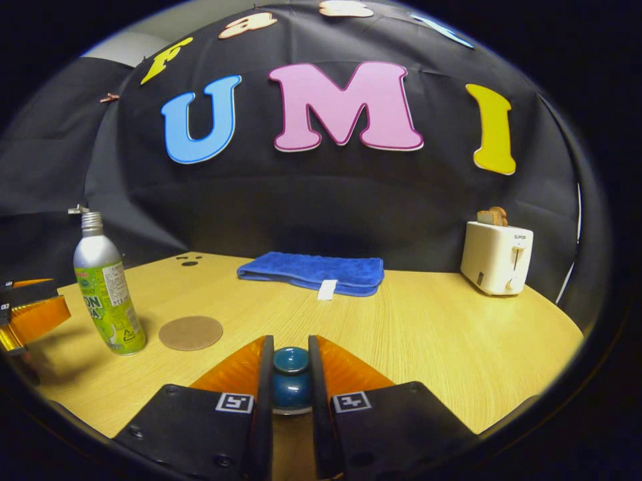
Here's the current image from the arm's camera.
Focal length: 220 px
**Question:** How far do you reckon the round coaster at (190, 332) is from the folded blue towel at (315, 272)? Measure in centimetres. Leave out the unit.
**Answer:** 33.8

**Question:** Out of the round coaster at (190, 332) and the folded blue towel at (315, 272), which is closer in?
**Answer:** round coaster

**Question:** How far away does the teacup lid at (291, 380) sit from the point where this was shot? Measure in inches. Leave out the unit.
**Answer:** 3.6

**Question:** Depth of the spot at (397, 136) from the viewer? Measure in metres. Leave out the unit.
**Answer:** 0.456

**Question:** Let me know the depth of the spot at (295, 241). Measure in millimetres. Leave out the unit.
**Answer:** 631

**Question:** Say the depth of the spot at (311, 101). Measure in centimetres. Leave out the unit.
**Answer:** 46.2

